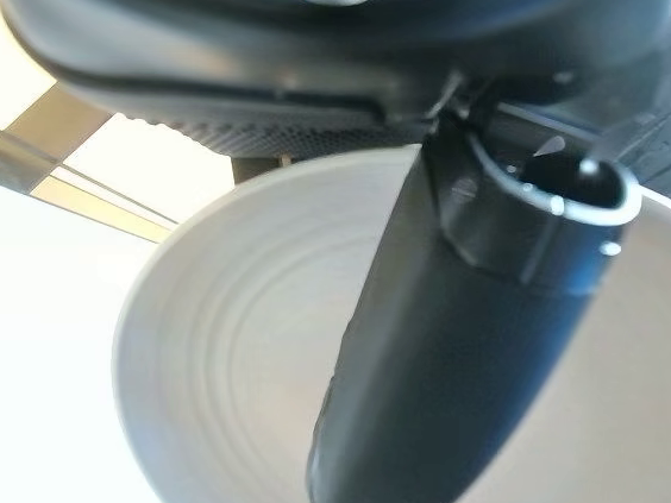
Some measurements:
(1) How far does the surface at [365, 496] sit from the surface at [583, 208]?
Solution: Approximately 7.3 cm.
(2) Need depth of the surface at [365, 496] from the camera.
Solution: Approximately 7.9 cm.
(3) Quick check: how far is the surface at [143, 112] from the surface at [463, 400]?
Solution: Approximately 7.6 cm.
(4) So is the surface at [583, 208] further from the camera than 10 cm, would you say? (Y/N)
Solution: N.
(5) What's farther from the viewpoint: the surface at [651, 351] or the surface at [463, 400]?
Solution: The surface at [651, 351].
(6) Range to the surface at [557, 498]?
Solution: Approximately 14.1 cm.
(7) Can you tell how far the surface at [212, 36] is from the camera?
Solution: Approximately 4.8 cm.
(8) Is the surface at [143, 112] less than 10 cm out from the lens? (Y/N)
Solution: Y.
